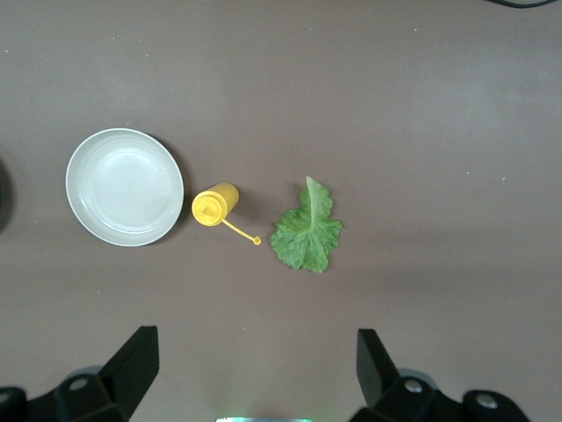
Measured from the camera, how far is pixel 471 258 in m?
0.610

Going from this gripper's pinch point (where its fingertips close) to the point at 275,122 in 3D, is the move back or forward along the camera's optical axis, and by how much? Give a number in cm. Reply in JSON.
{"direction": "forward", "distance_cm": 40.3}

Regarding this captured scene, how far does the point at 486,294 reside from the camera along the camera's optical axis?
623 mm

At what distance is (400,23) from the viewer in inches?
21.09

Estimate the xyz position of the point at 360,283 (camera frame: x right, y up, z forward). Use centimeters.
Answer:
(14.1, -13.0, 62.0)

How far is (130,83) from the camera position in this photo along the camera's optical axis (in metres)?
0.556

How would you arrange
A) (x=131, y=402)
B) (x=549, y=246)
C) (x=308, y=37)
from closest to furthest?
(x=131, y=402), (x=308, y=37), (x=549, y=246)

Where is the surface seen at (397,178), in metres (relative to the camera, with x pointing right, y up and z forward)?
(0.196, 0.058, 0.583)

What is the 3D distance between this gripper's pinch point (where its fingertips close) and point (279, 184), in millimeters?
437

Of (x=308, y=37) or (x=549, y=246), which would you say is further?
(x=549, y=246)

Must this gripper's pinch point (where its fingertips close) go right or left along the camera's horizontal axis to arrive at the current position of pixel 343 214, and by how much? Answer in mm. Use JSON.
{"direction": "right", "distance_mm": 117}

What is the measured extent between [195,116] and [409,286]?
1.583 feet

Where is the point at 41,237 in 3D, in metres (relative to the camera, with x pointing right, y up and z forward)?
(-0.436, -0.046, 0.608)

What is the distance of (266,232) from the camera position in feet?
1.980

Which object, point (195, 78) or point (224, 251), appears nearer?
point (195, 78)

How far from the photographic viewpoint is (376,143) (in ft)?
1.877

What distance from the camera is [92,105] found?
0.563 metres

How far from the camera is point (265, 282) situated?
0.622 m

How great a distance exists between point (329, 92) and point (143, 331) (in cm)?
50.1

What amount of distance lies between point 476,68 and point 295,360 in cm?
60.3

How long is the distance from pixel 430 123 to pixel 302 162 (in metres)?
0.223

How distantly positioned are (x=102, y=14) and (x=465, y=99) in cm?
60.5

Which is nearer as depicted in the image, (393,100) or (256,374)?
(393,100)

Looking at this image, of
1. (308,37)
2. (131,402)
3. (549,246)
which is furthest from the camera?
(549,246)

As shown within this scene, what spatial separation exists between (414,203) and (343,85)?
234mm

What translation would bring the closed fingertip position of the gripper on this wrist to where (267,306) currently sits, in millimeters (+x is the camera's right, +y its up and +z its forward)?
(-18, -114, 466)

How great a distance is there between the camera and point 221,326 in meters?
0.639
